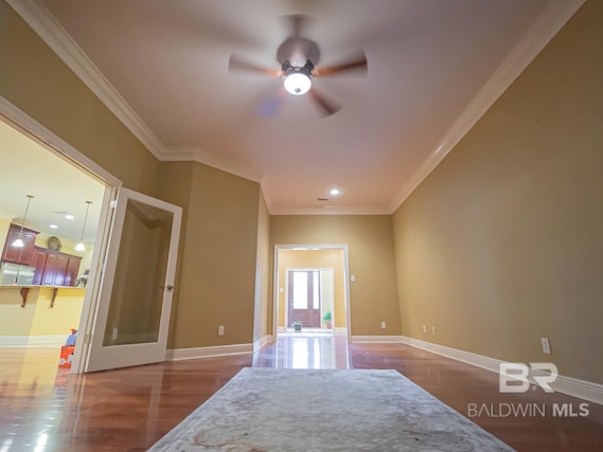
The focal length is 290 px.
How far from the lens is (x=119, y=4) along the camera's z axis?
83.0 inches

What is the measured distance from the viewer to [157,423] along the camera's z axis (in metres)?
1.47

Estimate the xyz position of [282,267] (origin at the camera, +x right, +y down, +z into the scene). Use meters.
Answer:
(-0.64, 1.35, 9.62)

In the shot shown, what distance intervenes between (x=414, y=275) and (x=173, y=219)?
155 inches

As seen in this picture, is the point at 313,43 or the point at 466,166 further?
the point at 466,166

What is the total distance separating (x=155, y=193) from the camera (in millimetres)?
4021

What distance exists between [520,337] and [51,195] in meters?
7.37

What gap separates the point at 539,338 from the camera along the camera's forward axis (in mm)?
2355

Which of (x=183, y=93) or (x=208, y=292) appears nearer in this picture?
(x=183, y=93)

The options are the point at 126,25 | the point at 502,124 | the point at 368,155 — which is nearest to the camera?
the point at 126,25

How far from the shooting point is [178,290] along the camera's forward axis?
372 cm

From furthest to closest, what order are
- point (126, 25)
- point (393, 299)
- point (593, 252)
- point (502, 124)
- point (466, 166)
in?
point (393, 299), point (466, 166), point (502, 124), point (126, 25), point (593, 252)

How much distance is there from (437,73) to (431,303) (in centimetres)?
312

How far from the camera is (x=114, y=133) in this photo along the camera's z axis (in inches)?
124

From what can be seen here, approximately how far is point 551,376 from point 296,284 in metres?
11.4

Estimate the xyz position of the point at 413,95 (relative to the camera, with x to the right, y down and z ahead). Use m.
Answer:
(1.14, -1.33, 3.03)

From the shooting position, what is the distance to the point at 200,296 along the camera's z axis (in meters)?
3.86

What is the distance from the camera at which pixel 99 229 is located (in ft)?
10.1

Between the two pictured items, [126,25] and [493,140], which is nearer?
[126,25]

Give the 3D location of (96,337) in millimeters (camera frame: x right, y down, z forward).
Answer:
(-1986, 1078, 2807)

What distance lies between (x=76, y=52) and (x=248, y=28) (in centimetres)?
152

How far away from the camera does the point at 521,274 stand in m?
2.56

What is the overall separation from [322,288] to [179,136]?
30.9 ft
